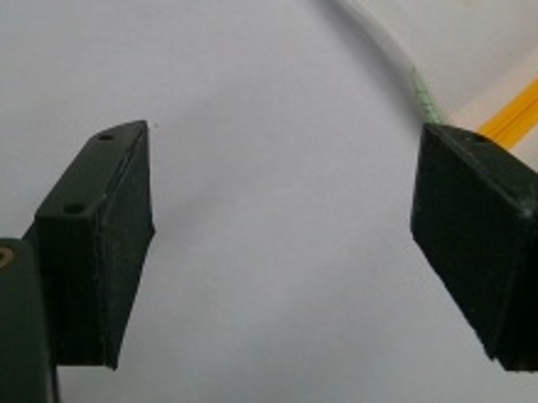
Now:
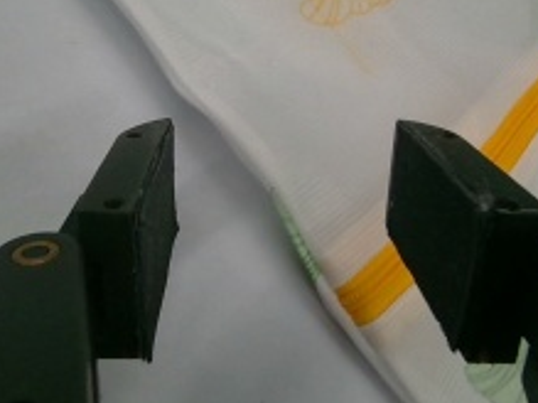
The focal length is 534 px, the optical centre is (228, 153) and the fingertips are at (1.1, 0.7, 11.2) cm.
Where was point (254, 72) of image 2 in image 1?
out of view
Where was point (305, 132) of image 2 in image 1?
[428, 38]
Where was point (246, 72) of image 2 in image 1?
out of view
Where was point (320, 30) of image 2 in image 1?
out of view
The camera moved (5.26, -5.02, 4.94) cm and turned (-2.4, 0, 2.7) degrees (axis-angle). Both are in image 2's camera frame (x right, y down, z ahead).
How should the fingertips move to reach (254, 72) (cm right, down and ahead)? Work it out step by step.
Same point in image 1: out of view, so can't triangulate
Depth ≈ 15.5 cm
Right of the camera = (x - centre x) × depth / focal length = (254 - 228) × 15.5 / 534 = 0.8 cm
Down from the camera = (y - centre y) × depth / focal length = (72 - 153) × 15.5 / 534 = -2.4 cm
From the fingertips = (right, down, depth) - fingertips = (0.8, -2.4, 15.5) - (1.1, 0.7, 11.2) = (-0.3, -3.1, 4.3) cm
Between the fingers? no
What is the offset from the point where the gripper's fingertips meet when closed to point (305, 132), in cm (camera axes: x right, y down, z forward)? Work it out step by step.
Same point in image 1: (428, 38)
Lens distortion: small
Corrected for the turn = (428, 38) rotated by (2.4, 0, -2.7) degrees = (424, 5)
Shift in y = 5 - 132 = -127 px
Pixels from centre = 5 - 153 = -148 px
Depth = (focal length × move down - pixels from centre × move ahead) / shift = (534 × (-5.02) - (-148) × 4.94) / (-127) = (-2680.68 - (-731.12)) / (-127) = -1949.56 / (-127) = 15.4 cm
Right of the camera = (x - centre x) × depth / focal length = (305 - 228) × 15.4 / 534 = 2.2 cm
Down from the camera = (y - centre y) × depth / focal length = (132 - 153) × 15.4 / 534 = -0.6 cm
From the fingertips = (right, down, depth) - fingertips = (2.2, -0.6, 15.4) - (1.1, 0.7, 11.2) = (1.1, -1.3, 4.2) cm
Between the fingers? no
